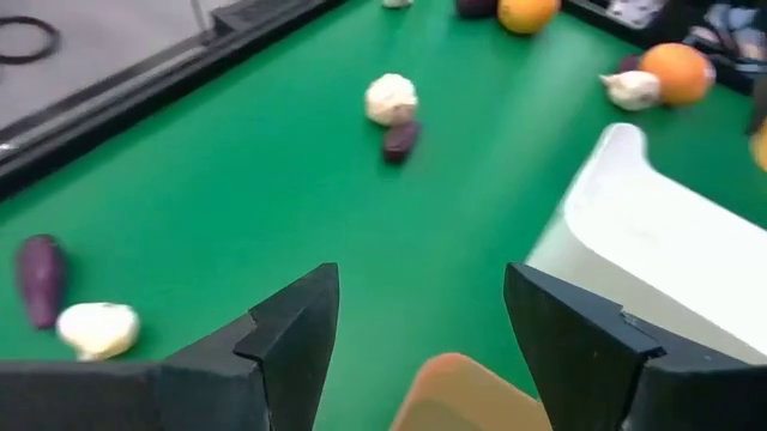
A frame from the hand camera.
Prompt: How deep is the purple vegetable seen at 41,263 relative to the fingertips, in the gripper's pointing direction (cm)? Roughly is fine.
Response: Something like 11 cm.

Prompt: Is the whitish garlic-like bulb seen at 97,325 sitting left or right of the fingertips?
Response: The answer is left.

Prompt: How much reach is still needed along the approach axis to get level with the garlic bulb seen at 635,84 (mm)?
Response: 347 mm from the fingertips.

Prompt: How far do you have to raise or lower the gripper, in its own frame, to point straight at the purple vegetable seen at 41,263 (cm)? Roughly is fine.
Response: You'd move 5 cm down.

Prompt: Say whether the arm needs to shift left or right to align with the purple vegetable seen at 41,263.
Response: Easy: left.

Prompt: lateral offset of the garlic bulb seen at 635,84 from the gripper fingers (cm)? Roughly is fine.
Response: Something like 26 cm right.

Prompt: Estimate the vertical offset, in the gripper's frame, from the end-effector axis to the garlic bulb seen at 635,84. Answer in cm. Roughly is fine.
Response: Move the gripper 5 cm up.

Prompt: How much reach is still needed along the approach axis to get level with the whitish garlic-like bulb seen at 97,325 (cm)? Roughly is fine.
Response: About 8 cm, forward only.

